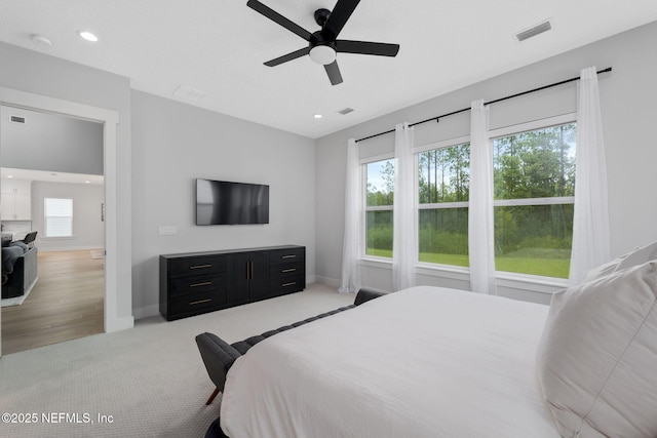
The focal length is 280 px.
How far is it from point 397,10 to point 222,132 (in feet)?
10.2

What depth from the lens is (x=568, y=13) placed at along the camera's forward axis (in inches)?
90.0

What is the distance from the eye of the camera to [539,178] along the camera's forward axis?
3.09m

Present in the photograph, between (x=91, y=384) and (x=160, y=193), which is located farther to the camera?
(x=160, y=193)

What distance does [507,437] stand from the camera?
0.73m

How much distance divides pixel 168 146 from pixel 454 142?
12.8ft

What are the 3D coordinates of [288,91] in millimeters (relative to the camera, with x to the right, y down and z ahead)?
(-517, -1666, 3600)

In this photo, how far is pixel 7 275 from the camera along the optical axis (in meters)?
3.98

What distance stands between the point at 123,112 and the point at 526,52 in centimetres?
445

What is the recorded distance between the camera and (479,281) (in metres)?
3.25

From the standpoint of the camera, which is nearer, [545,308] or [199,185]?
[545,308]

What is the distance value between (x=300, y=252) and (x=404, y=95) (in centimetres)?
295

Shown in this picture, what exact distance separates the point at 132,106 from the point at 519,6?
167 inches

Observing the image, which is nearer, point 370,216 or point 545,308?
point 545,308

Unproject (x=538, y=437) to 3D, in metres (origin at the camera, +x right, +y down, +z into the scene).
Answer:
(0.56, 0.58, 0.73)

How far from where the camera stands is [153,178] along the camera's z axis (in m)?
3.72

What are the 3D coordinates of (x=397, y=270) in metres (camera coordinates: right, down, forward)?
(1.04, 0.77, 4.11)

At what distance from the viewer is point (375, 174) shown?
4.85 meters

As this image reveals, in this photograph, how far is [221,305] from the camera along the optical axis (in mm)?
3850

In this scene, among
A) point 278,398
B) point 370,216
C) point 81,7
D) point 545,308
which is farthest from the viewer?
point 370,216

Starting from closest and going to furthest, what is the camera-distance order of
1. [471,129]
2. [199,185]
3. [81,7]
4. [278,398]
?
[278,398] → [81,7] → [471,129] → [199,185]

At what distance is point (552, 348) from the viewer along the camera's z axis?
874mm

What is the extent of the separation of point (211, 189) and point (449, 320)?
3733 mm
